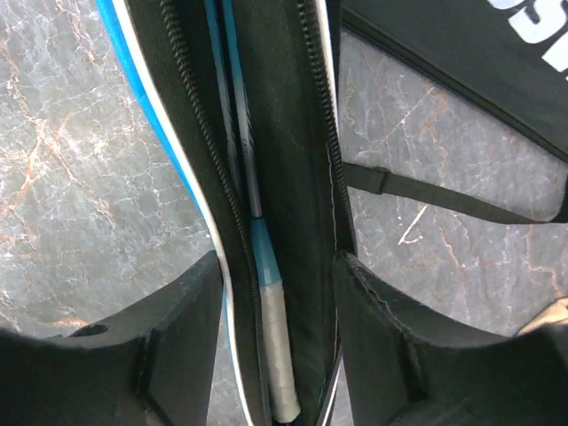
1. To keep a napkin apart from the black cover @ (540,58), which side of the photo, left or right, should it be placed on?
left
2. Would a leftward sideways sweep of the gripper, in the camera's view, be the direction that could clip the black webbing strap @ (372,179)?
no
